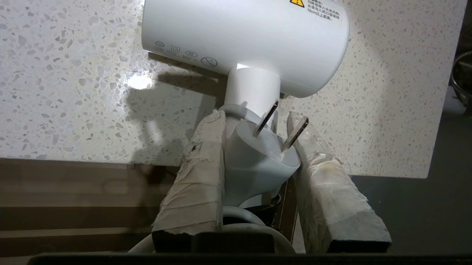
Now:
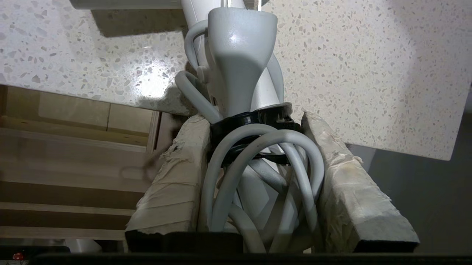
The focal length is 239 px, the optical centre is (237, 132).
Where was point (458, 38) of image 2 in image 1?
[430, 57]
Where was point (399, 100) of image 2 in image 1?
[374, 124]
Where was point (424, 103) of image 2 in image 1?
[399, 124]
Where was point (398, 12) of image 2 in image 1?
[368, 35]
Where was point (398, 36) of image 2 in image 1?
[370, 60]
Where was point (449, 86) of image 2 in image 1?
[423, 105]
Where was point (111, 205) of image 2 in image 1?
[95, 224]
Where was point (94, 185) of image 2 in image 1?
[77, 203]
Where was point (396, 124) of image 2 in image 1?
[372, 149]
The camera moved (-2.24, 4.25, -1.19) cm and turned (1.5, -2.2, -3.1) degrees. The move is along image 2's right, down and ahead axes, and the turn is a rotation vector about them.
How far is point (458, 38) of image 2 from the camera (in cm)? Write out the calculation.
Same point in image 1: (430, 57)
Lens distortion: small
Without the rotation = (430, 57) rotated by (-1.5, 2.2, 3.1) degrees = (448, 72)
Disparity in y = 72 − 38 = 34 px
Pixels from centre = 72 − 132 = -60 px
Depth = (focal length × move down − pixels from centre × move ahead) / disparity = (239 × 4.25 − (-60) × (-1.19)) / 34 = (1015.75 − 71.4) / 34 = 944.35 / 34 = 27.8 cm
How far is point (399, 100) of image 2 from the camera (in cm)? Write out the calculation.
Same point in image 1: (374, 124)
Lens distortion: small
Without the rotation = (374, 124) rotated by (-1.5, 2.2, 3.1) degrees = (387, 138)
Disparity in y = 138 − 100 = 38 px
Pixels from centre = 138 − 132 = 6 px
Depth = (focal length × move down − pixels from centre × move ahead) / disparity = (239 × 4.25 − 6 × (-1.19)) / 38 = (1015.75 − (-7.14)) / 38 = 1022.89 / 38 = 26.9 cm
